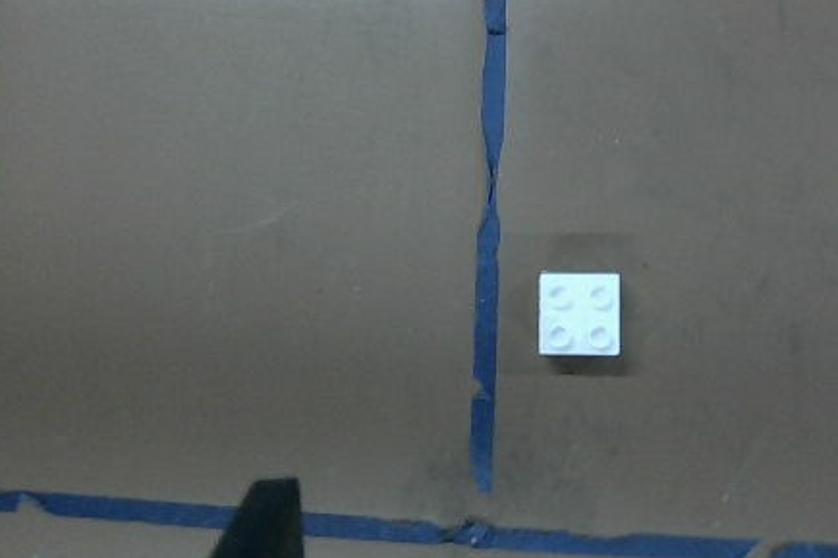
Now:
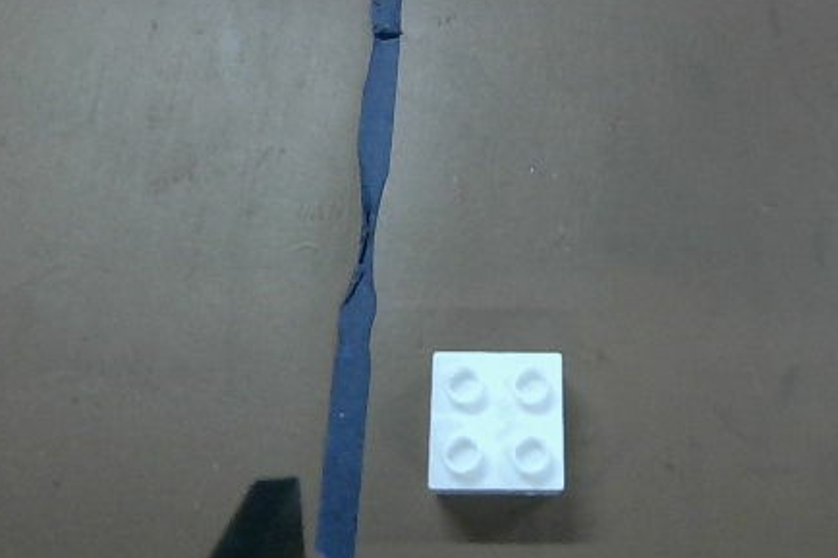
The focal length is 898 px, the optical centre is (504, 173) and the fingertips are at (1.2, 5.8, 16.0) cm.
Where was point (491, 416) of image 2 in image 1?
[575, 313]
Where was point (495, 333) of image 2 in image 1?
[576, 250]
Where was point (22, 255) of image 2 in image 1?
[270, 197]
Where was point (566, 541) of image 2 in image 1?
[620, 375]
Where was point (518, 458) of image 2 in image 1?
[591, 338]
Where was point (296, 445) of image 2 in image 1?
[457, 318]
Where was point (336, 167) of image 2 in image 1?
[467, 134]
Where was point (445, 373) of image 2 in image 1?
[547, 288]
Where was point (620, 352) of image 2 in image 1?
[657, 262]
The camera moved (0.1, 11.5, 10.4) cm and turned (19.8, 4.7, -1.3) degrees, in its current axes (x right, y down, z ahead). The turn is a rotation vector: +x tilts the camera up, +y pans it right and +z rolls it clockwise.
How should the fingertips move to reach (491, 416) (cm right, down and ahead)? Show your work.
Same point in image 1: (575, 313)
Lens distortion: small
Without the rotation = (575, 313) rotated by (-19.8, -4.7, 1.3) degrees = (497, 664)
Parallax in y = 664 - 416 = 248 px
Pixels from centre = 664 - 173 = 491 px
Depth = (focal length * move down - pixels from centre * move ahead) / parallax = (898 * 11.5 - 491 * 10.4) / 248 = (10327 - 5106.4) / 248 = 5220.6 / 248 = 21.1 cm
Right of the camera = (x - centre x) * depth / focal length = (491 - 504) * 21.1 / 898 = -0.3 cm
Down from the camera = (y - centre y) * depth / focal length = (416 - 173) * 21.1 / 898 = 5.7 cm
Offset = (right, down, depth) - fingertips = (-0.3, 5.7, 21.1) - (1.2, 5.8, 16.0) = (-1.5, -0.1, 5.1) cm
If I closed now, would that point be between the fingertips? no
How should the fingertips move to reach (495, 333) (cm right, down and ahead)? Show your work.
Same point in image 1: (576, 250)
Lens distortion: small
Without the rotation = (576, 250) rotated by (-19.8, -4.7, 1.3) degrees = (499, 586)
Parallax in y = 586 - 333 = 253 px
Pixels from centre = 586 - 173 = 413 px
Depth = (focal length * move down - pixels from centre * move ahead) / parallax = (898 * 11.5 - 413 * 10.4) / 253 = (10327 - 4295.2) / 253 = 6031.8 / 253 = 23.8 cm
Right of the camera = (x - centre x) * depth / focal length = (495 - 504) * 23.8 / 898 = -0.2 cm
Down from the camera = (y - centre y) * depth / focal length = (333 - 173) * 23.8 / 898 = 4.2 cm
Offset = (right, down, depth) - fingertips = (-0.2, 4.2, 23.8) - (1.2, 5.8, 16.0) = (-1.4, -1.6, 7.8) cm
If I closed now, would that point be between the fingertips? no
